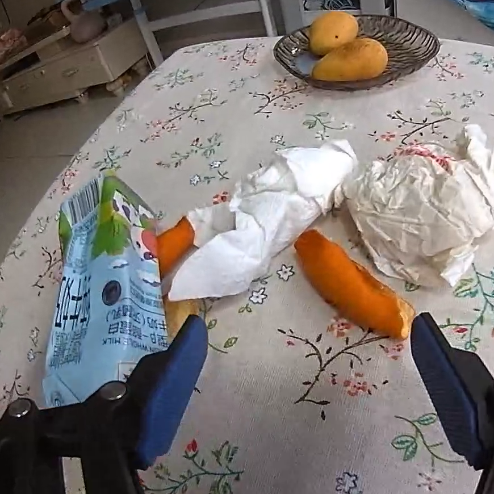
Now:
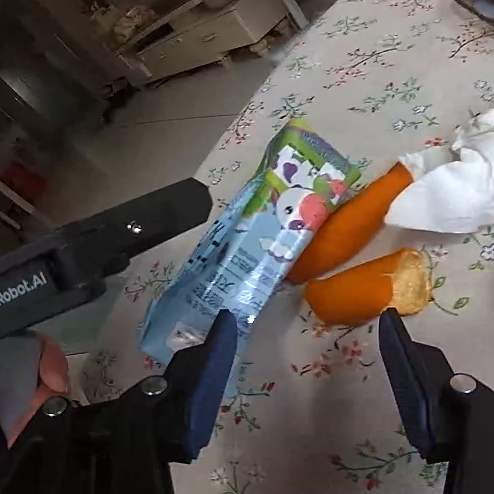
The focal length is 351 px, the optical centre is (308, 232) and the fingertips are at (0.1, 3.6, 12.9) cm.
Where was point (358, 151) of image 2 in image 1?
[157, 205]
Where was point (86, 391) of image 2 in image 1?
out of view
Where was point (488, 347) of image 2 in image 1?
[253, 380]
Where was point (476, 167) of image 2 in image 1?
[249, 232]
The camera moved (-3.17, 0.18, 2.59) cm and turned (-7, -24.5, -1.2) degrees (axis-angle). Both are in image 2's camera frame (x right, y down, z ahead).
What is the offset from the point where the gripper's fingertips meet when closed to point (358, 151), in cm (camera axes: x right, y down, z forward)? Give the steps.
In image 1: (157, 205)
Lens distortion: too large to triangulate
Depth ~ 20.5 cm
Right of the camera ~ 3.0 cm
Down from the camera ~ -4.9 cm
Offset = (right, down, depth) - fingertips = (3.0, -4.9, 20.5) - (0.1, 3.6, 12.9) = (2.9, -8.5, 7.6) cm
Between the fingers? no
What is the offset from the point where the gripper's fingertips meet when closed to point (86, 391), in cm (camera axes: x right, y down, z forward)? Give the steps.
In image 1: out of view, so can't triangulate
Depth ~ 20.0 cm
Right of the camera ~ -16.4 cm
Down from the camera ~ 11.7 cm
Offset = (right, down, depth) - fingertips = (-16.4, 11.7, 20.0) - (0.1, 3.6, 12.9) = (-16.5, 8.1, 7.1) cm
Between the fingers? no
